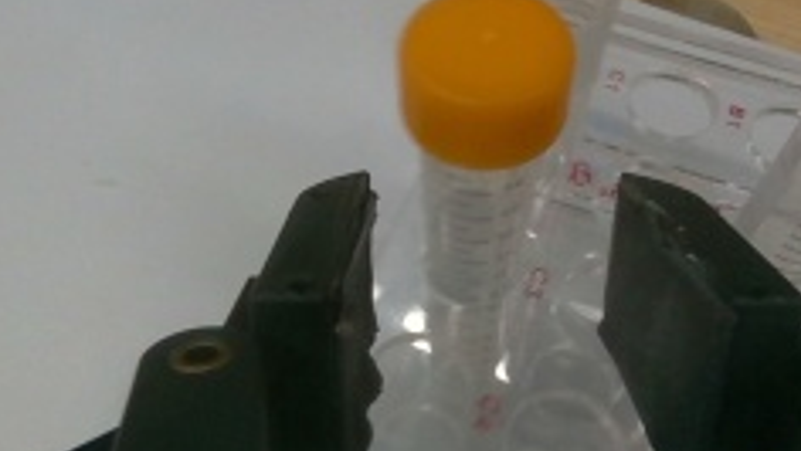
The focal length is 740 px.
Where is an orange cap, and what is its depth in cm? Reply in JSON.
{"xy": [487, 49], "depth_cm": 8.3}
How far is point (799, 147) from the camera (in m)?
0.109
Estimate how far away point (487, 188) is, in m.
0.093
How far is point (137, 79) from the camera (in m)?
0.245
